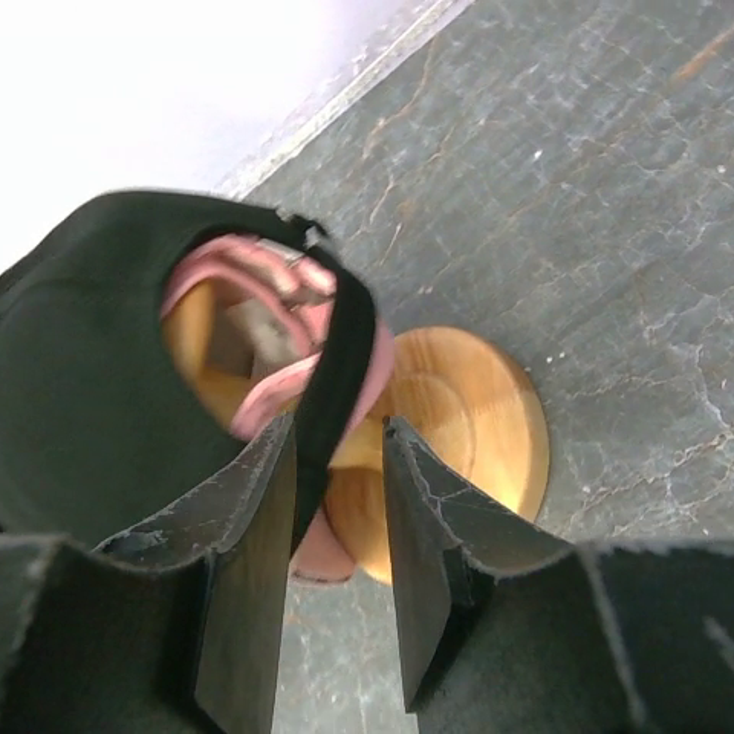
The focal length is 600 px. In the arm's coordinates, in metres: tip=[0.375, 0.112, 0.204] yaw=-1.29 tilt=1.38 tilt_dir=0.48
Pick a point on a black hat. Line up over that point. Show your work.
Black hat: at (89, 435)
Where the gripper would land: (633, 521)
Gap right in the picture: about -0.071 m
Gap up in the picture: about 0.008 m
Picture right, in the arm's axes = (cos(yaw), sin(yaw)) = (cos(-1.29), sin(-1.29)) = (0.277, -0.961)
Picture up, in the arm's axes = (-sin(yaw), cos(yaw)) = (0.961, 0.277)
Move = gap right * picture right + gap up * picture up = -0.071 * (0.277, -0.961) + 0.008 * (0.961, 0.277) = (-0.012, 0.070) m
Target = tip + move = (0.375, 0.112) + (-0.012, 0.070) = (0.363, 0.182) m
Length of the move = sqrt((-0.012)^2 + 0.070^2) = 0.071 m
Lined up before moving (within 0.02 m)? 0.071 >= 0.02, so no
